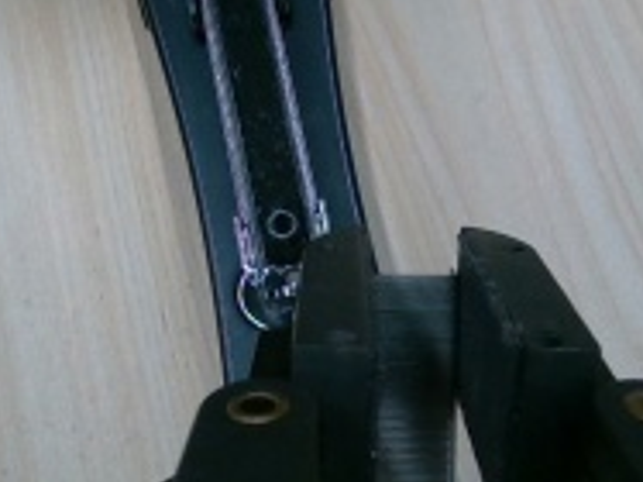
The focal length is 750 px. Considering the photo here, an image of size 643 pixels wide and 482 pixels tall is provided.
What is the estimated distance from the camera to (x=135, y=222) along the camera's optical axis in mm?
197

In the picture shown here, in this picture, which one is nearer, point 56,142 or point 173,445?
point 173,445

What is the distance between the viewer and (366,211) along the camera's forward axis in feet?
0.646

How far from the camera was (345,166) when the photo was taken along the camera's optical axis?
18.6 centimetres

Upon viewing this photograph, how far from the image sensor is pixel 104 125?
205 mm

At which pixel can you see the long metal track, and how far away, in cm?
(249, 56), 17.8 cm

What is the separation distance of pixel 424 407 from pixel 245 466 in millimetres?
47

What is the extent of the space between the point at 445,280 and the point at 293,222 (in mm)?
75

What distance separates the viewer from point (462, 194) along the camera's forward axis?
0.197 metres

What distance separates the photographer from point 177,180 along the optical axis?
0.657 feet

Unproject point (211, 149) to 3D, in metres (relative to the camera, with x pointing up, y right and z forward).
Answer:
(0.022, -0.027, 0.185)

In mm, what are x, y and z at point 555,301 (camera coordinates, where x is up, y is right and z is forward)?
(-7, 27, 84)

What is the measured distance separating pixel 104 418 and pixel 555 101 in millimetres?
144

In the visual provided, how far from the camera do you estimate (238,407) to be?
2.90 inches

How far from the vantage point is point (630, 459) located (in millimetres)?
63

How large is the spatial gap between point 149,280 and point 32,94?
6.3 cm

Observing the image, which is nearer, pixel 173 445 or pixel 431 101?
pixel 173 445
